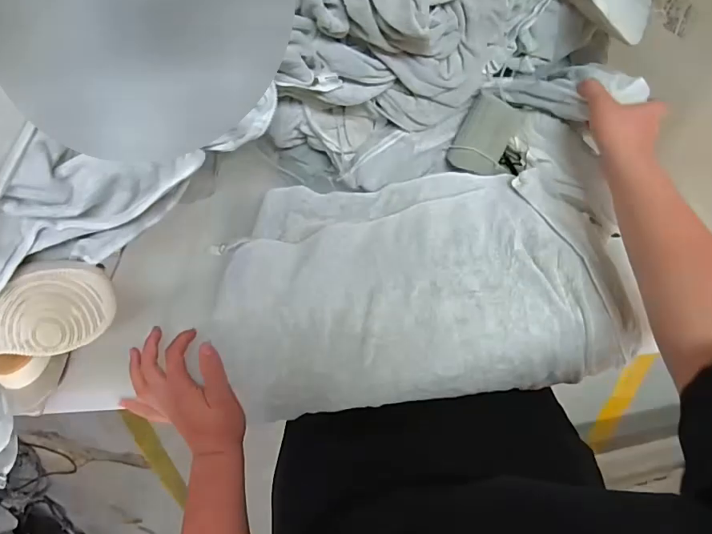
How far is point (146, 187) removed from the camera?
16.75 inches

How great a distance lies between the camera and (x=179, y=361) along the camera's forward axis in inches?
19.25

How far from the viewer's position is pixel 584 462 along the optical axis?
475 millimetres

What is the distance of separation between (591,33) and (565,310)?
423 millimetres

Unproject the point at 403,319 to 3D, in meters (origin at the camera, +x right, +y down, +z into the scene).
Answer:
(0.048, 0.052, 0.488)

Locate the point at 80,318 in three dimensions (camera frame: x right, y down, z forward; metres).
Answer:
(-0.286, 0.043, 0.450)

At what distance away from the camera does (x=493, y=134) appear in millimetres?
652

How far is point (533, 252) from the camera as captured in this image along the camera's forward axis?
52.2 cm

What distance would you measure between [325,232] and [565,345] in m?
0.30

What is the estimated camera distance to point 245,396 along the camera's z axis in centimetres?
48.3

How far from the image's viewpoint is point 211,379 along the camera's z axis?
0.48 m

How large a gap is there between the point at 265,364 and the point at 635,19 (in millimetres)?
590

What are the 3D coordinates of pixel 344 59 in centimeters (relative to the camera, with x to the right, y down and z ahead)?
(-2.0, -22.7, 50.9)

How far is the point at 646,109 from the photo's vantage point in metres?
0.48

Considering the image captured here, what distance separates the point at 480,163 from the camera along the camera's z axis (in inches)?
26.67
